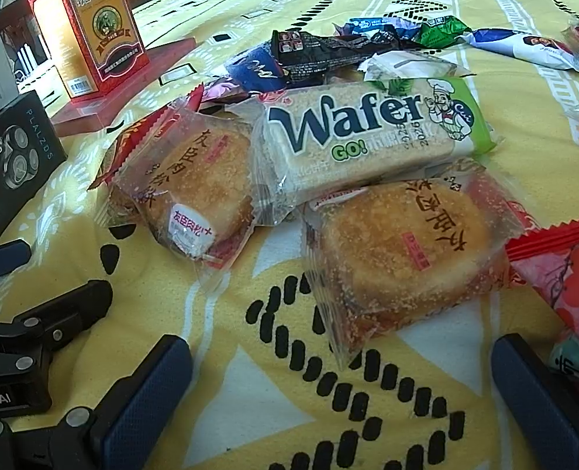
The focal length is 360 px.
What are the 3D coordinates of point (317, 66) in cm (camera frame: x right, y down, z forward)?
(1.4, -9.8, 19.4)

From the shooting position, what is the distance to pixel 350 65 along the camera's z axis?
0.203m

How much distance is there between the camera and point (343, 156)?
0.376ft

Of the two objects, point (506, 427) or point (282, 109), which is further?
point (282, 109)

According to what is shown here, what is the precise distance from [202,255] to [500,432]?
0.109m

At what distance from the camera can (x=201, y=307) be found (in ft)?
0.398

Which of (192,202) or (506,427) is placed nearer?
(506,427)

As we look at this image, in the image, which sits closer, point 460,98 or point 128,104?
point 460,98

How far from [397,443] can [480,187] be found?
3.15 inches

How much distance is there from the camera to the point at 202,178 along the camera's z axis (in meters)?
0.138

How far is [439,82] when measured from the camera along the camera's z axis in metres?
0.132

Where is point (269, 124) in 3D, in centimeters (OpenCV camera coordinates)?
(-0.7, -3.6, 11.3)

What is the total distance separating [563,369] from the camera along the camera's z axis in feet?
0.210

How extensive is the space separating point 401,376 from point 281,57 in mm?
175

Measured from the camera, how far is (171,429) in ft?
0.300

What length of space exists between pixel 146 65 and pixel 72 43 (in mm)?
96

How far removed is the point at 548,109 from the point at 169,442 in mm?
238

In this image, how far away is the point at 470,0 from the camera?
1.098 ft

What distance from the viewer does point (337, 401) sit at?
0.088 meters

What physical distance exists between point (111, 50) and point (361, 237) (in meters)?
0.340

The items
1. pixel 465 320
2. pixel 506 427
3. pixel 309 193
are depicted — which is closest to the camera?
pixel 506 427

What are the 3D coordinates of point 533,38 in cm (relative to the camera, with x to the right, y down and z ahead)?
(17.8, -15.2, 19.5)

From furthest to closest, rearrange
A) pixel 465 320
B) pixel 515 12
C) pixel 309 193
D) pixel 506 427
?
pixel 515 12 → pixel 309 193 → pixel 465 320 → pixel 506 427
